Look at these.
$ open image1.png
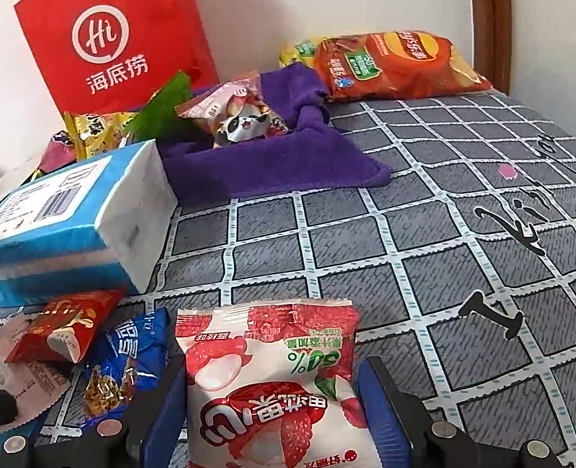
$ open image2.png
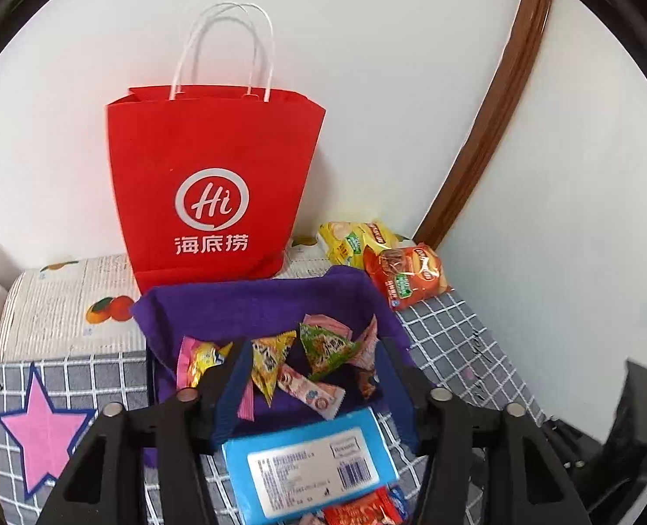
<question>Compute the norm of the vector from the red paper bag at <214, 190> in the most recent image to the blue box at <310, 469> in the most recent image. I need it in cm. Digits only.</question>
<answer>29.6</answer>
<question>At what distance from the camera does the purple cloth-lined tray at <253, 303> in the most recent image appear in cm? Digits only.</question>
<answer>36.6</answer>
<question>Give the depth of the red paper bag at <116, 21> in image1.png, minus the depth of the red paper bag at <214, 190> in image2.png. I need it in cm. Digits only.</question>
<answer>6.3</answer>
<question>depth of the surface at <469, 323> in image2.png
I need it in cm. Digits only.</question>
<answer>48.8</answer>
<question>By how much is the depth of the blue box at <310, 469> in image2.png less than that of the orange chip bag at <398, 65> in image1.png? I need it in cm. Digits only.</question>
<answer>13.9</answer>
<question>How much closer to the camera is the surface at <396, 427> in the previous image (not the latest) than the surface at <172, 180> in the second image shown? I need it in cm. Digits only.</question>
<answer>16.4</answer>
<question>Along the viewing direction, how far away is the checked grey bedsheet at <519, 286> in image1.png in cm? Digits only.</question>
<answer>13.4</answer>
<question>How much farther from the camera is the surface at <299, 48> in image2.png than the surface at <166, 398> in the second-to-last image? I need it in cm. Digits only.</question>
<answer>19.6</answer>
